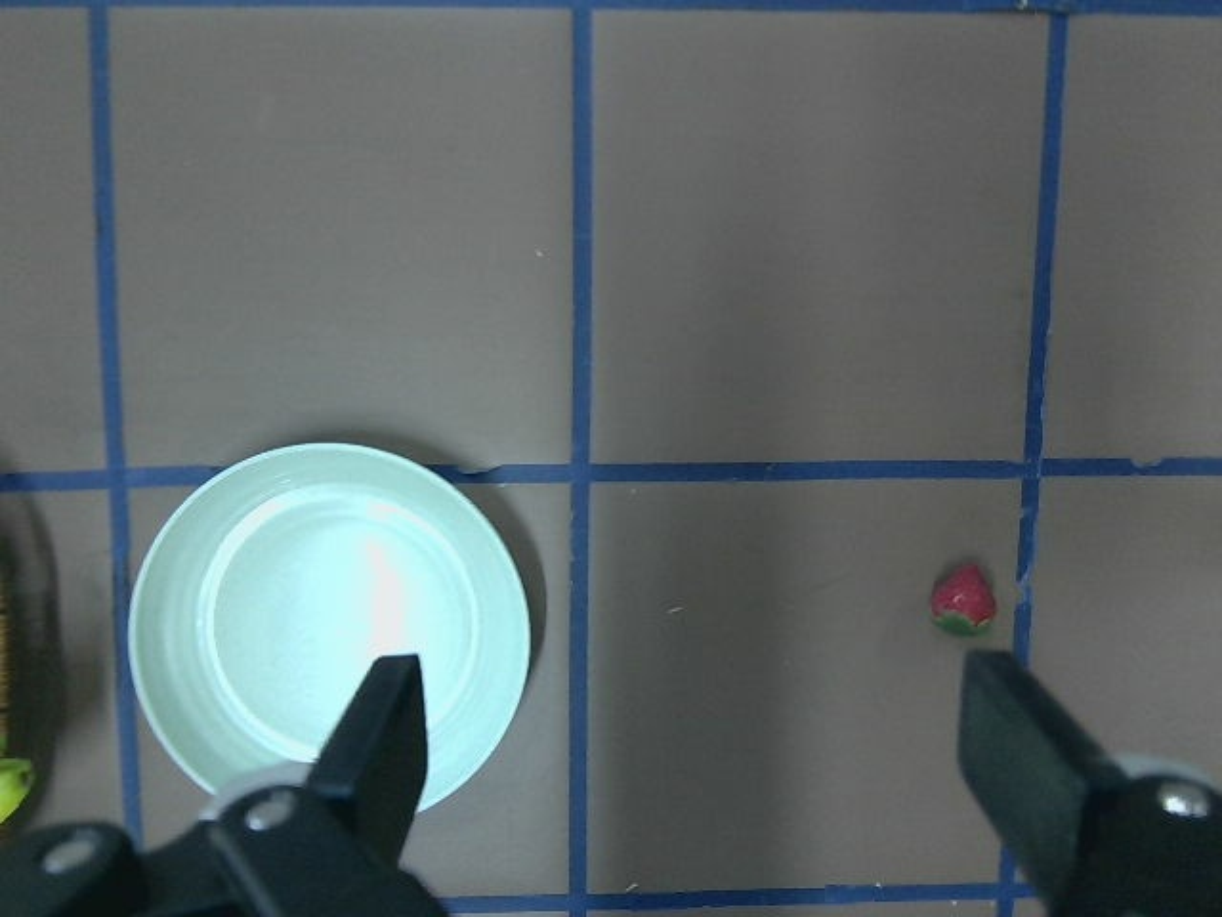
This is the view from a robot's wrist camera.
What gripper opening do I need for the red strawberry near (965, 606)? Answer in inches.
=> 1.3 in
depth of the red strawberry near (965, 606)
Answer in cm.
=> 46.0 cm
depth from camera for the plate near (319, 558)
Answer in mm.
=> 462 mm
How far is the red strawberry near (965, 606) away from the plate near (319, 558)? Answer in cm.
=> 33.5 cm
